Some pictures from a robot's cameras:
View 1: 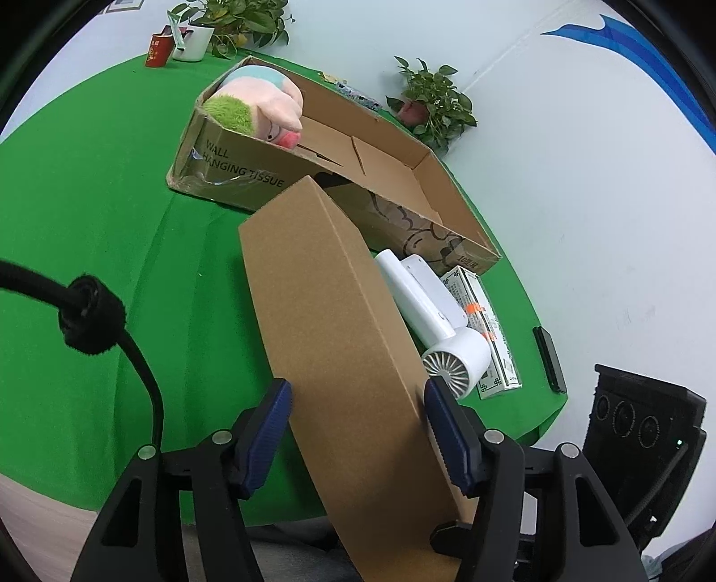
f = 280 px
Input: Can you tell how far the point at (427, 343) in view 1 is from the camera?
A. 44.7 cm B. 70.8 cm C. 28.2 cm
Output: C
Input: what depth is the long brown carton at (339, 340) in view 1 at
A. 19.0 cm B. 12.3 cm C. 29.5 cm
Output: B
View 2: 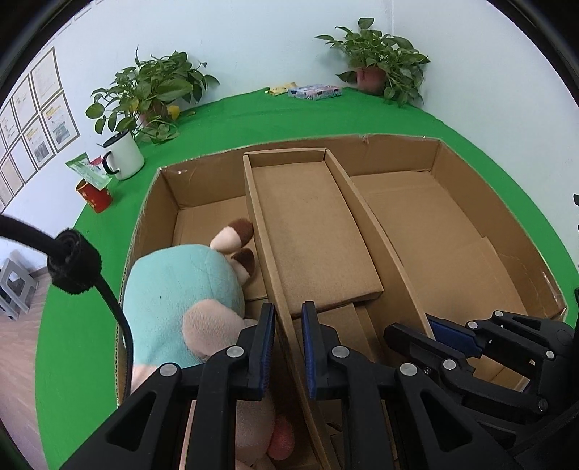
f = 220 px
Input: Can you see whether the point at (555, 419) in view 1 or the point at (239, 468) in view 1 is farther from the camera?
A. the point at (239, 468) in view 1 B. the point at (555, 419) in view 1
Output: B
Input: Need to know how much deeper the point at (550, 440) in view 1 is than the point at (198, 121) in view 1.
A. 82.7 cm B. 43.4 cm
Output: B
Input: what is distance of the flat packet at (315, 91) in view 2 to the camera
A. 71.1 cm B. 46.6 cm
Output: A
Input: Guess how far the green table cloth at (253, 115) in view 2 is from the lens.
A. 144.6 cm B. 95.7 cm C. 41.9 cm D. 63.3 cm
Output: D
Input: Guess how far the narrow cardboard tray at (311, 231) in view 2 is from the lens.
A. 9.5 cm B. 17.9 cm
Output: B
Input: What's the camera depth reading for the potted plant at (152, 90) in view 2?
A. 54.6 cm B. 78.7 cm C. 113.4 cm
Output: A
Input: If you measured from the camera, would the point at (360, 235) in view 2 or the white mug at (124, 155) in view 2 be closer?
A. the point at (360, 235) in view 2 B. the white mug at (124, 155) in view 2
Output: A
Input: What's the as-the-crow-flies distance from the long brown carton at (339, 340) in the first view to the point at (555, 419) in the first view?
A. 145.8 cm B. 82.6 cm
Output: B
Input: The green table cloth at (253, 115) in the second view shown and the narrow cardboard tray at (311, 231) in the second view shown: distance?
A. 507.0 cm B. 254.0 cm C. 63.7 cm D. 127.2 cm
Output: C
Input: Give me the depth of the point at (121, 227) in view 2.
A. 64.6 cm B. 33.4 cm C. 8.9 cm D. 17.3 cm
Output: B
